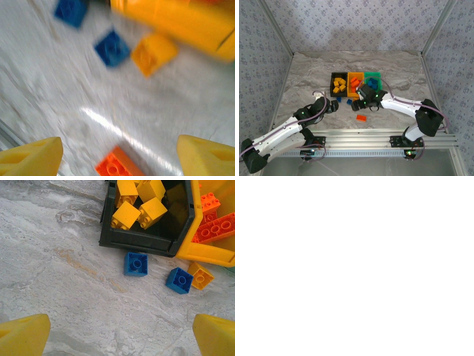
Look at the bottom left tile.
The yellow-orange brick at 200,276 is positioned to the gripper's right.
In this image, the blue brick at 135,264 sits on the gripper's right.
